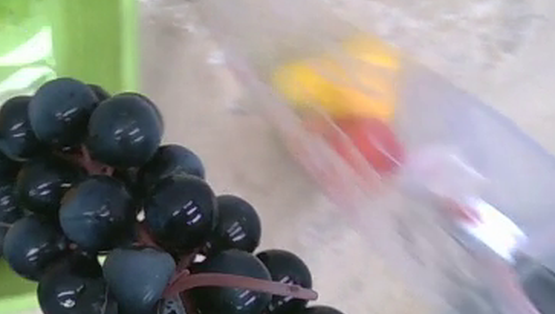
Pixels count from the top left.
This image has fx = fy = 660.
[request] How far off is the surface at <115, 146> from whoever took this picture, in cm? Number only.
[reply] 16
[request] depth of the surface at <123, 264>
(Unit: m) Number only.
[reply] 0.13
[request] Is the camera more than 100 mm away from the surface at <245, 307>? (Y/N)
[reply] Y
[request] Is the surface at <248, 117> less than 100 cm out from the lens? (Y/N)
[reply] Y
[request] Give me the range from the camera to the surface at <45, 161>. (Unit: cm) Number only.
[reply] 17
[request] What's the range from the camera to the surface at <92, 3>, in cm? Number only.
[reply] 39
